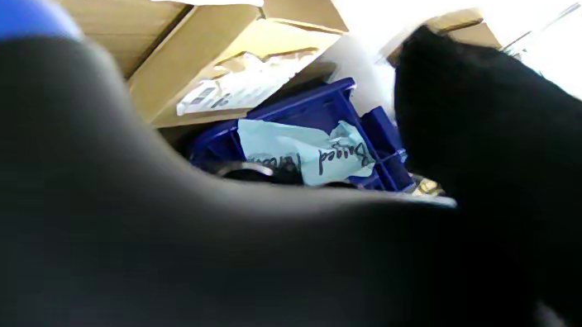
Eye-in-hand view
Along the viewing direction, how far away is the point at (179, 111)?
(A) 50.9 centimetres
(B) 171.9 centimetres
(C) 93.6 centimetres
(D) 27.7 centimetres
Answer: D
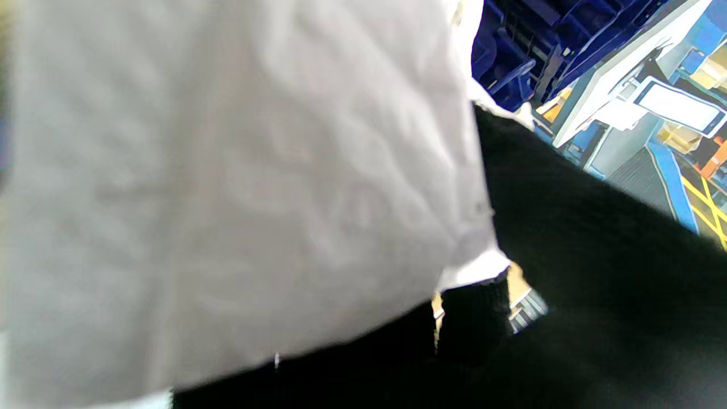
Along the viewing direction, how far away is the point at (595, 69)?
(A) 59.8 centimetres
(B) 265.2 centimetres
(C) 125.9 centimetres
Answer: A
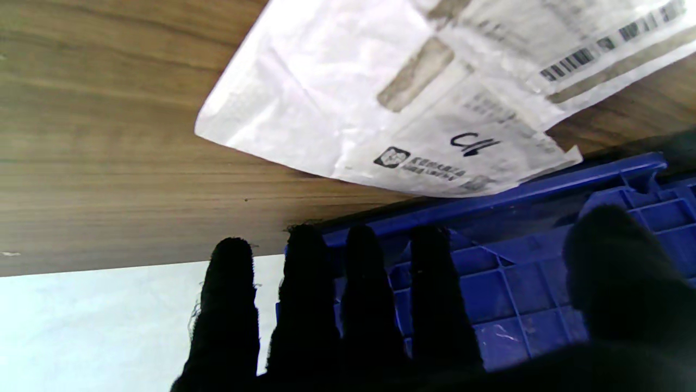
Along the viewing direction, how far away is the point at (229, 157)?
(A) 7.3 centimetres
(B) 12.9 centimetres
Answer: B
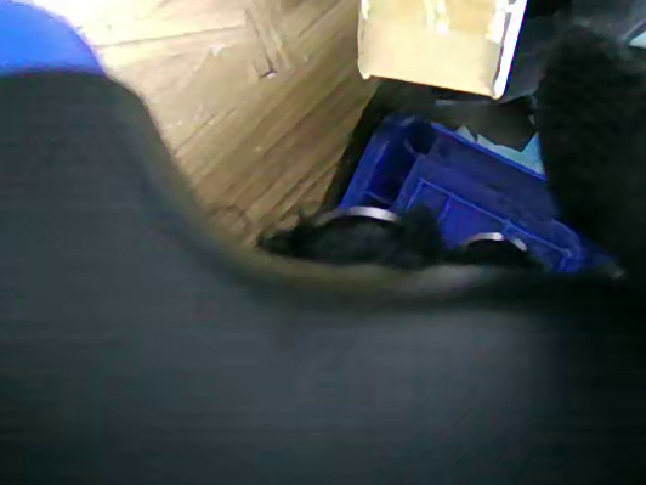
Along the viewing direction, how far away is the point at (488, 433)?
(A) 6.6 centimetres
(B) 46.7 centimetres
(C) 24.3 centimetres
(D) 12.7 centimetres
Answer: A
